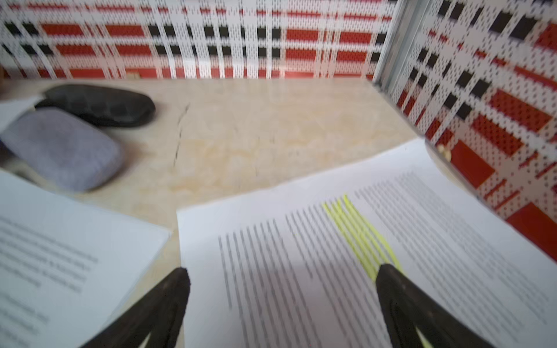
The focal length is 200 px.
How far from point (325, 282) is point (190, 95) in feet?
1.209

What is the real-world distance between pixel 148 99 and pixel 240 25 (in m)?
0.246

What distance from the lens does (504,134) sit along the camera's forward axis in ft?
0.849

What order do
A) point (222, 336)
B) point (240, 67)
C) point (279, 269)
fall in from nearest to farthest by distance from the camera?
1. point (222, 336)
2. point (279, 269)
3. point (240, 67)

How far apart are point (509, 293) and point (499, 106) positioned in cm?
23.3

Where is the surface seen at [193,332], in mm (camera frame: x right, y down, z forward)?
(-61, 105, 135)

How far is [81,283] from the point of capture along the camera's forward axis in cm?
15.3

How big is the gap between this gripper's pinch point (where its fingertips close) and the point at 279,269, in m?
0.074

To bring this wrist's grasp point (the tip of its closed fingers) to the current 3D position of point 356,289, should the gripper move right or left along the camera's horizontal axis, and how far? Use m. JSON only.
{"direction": "right", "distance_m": 0.060}

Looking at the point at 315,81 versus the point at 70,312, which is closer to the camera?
the point at 70,312

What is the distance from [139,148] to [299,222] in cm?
22.9

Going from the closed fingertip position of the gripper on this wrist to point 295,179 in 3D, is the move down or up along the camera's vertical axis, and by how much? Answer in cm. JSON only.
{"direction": "up", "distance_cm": 4.2}

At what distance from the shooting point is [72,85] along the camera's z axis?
0.300 m

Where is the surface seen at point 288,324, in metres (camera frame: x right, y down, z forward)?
(0.006, 0.102, 0.140)

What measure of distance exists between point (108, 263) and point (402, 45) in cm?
57.1

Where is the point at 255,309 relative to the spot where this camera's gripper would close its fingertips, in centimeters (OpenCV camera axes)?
(-1.9, 4.6, 5.0)

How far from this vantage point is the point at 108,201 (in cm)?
20.4

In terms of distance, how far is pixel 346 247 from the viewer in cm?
17.9

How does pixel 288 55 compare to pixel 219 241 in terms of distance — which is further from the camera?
pixel 288 55

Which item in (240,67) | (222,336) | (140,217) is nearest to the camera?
(222,336)

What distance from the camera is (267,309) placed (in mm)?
145

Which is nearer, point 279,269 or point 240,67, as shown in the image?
point 279,269

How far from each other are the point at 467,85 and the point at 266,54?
37.4 cm

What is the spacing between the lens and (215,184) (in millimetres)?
225

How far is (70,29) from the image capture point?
39.1cm

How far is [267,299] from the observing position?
15.0 centimetres

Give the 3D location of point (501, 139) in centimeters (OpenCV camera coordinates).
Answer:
(29.7, -3.9, 26.1)
